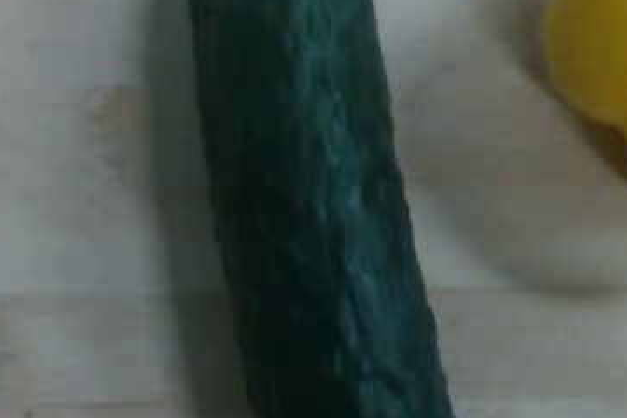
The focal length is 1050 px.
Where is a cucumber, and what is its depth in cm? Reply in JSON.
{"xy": [335, 319], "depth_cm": 19.4}
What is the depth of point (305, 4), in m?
0.20
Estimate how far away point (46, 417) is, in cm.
22.5
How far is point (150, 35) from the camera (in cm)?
24.1
